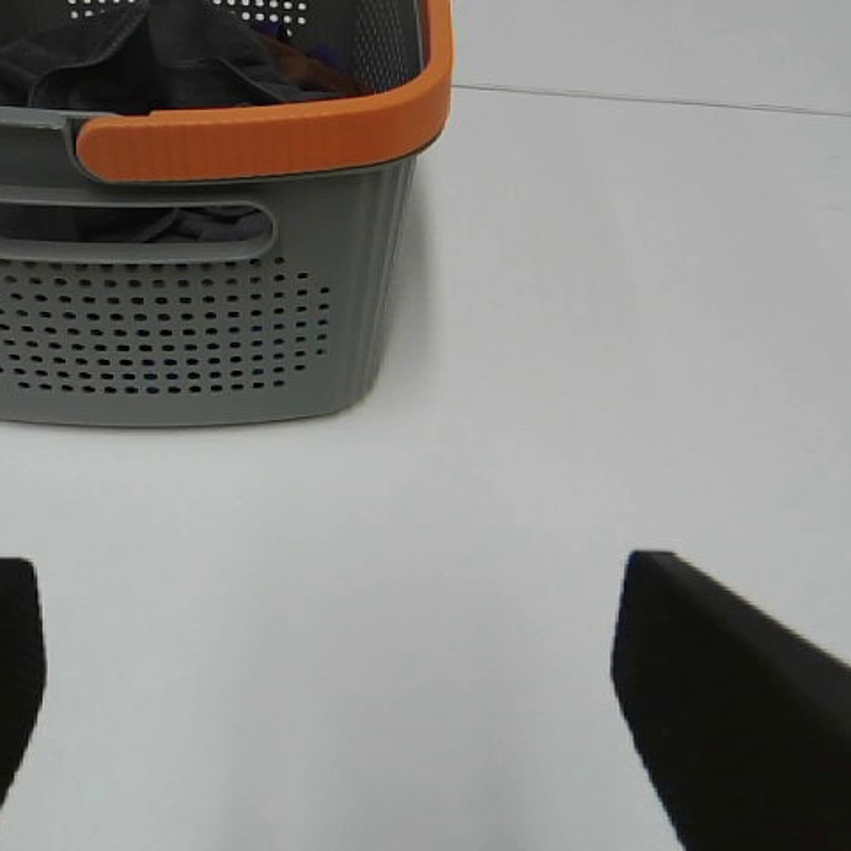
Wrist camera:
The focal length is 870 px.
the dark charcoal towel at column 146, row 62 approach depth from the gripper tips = 43 centimetres
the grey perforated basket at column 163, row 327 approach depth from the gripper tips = 27 centimetres
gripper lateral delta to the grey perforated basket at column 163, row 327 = left 7 centimetres
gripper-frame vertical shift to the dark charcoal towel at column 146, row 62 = up 7 centimetres
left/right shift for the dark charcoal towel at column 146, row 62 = left 10 centimetres
